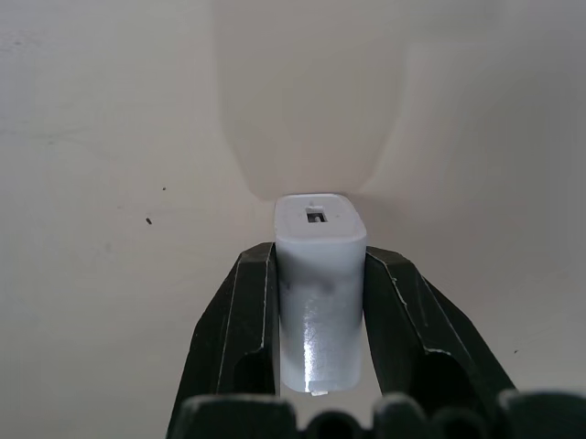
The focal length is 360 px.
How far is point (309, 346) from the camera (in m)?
0.091
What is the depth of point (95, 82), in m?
0.103
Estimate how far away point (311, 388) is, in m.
0.095
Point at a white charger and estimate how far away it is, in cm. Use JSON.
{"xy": [321, 292], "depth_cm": 8.6}
